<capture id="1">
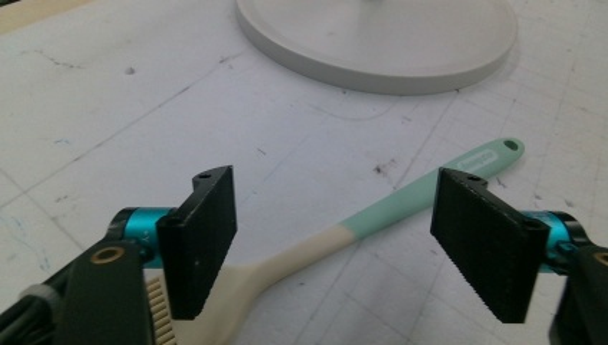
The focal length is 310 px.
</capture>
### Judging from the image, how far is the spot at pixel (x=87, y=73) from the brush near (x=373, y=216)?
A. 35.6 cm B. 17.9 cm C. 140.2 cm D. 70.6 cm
B

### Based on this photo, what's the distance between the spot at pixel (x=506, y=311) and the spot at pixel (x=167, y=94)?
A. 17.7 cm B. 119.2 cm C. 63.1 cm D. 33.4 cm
A

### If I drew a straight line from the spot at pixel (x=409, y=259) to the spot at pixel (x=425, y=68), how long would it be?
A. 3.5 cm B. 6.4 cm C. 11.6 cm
C

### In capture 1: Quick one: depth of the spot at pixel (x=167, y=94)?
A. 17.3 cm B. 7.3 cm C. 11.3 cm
A

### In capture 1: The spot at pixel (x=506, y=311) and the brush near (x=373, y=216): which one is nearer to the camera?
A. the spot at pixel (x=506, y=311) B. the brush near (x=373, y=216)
A

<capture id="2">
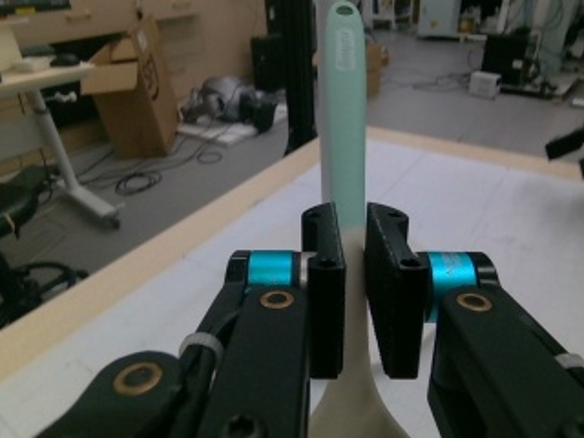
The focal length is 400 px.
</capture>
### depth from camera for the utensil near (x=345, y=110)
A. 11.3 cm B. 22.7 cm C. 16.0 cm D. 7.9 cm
A

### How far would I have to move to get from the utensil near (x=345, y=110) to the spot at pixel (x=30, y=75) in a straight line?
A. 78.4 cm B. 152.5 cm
B

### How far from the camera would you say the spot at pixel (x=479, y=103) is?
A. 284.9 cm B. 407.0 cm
A

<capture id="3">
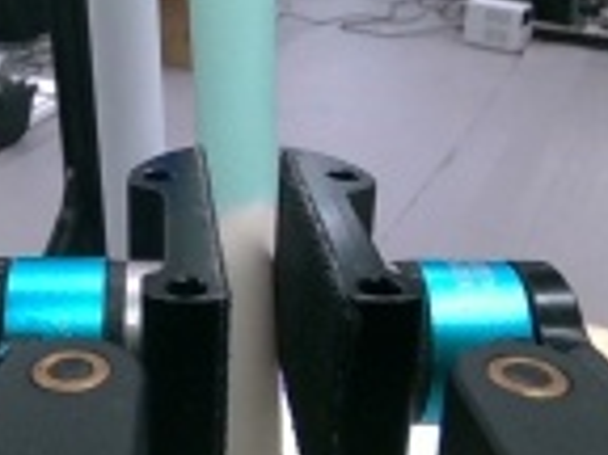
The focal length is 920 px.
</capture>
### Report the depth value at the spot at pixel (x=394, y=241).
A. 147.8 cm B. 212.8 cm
B

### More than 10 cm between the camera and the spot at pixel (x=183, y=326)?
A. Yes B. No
B

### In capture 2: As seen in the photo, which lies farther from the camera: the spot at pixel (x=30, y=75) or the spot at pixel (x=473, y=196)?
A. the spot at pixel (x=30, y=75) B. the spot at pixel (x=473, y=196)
A

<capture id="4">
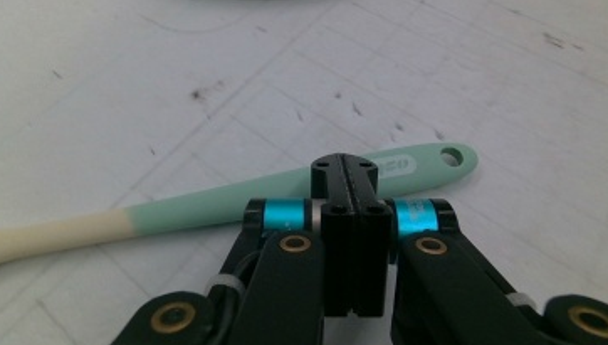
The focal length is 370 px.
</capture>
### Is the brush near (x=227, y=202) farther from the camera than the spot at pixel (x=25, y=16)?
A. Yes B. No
B

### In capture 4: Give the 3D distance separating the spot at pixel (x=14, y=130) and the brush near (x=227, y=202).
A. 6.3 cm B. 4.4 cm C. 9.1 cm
C

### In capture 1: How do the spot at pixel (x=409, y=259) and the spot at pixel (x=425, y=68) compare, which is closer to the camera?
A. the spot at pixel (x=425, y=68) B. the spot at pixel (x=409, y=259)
B

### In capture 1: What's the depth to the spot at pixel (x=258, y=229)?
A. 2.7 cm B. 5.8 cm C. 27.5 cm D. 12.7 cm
D

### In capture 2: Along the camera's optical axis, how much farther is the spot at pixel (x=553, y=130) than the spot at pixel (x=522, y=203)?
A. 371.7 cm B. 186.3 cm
B

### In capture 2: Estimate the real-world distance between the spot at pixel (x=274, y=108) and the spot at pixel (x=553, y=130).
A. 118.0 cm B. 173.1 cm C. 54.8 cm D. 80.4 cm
B

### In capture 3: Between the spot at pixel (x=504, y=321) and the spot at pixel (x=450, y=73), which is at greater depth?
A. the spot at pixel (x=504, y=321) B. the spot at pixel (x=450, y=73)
B

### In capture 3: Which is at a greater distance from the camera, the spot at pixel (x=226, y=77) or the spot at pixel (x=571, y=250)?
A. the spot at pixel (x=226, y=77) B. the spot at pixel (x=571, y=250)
B

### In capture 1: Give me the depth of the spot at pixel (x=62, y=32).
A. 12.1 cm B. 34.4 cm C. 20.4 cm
C

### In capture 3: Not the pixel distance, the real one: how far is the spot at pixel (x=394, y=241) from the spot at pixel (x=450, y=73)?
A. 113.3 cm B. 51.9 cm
A

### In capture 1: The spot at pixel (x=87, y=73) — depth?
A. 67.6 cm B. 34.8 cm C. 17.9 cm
C

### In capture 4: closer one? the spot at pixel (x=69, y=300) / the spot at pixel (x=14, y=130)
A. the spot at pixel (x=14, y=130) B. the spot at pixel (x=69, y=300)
B

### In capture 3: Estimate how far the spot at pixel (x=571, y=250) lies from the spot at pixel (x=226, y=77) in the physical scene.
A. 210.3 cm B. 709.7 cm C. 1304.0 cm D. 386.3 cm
A

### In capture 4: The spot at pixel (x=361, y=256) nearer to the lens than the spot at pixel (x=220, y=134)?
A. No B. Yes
B

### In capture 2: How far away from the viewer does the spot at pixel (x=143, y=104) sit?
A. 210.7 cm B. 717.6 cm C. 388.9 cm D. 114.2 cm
A

